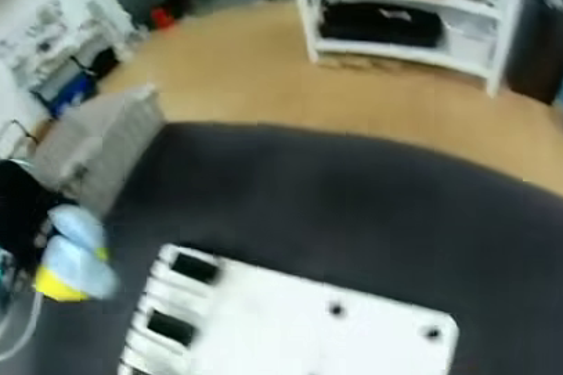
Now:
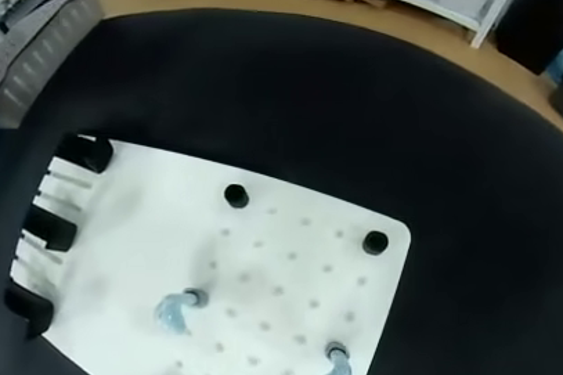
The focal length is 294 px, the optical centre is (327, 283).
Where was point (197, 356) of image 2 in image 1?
out of view
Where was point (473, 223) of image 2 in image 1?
[498, 304]
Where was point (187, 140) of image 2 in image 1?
[285, 261]
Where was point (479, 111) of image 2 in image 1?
[497, 206]
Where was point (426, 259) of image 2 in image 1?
[467, 337]
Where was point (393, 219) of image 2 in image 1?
[444, 314]
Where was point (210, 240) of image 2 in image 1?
[319, 340]
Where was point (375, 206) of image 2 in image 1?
[431, 303]
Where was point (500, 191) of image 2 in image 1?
[517, 274]
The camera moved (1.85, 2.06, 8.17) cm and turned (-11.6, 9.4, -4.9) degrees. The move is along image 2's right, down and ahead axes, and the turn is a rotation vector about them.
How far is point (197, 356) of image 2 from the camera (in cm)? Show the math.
Match in image 1: out of view, so can't triangulate
Estimated depth: about 14.9 cm
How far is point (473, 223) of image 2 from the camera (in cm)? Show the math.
Match in image 1: (498, 304)
Lens distortion: too large to triangulate
Estimated depth: about 17.2 cm
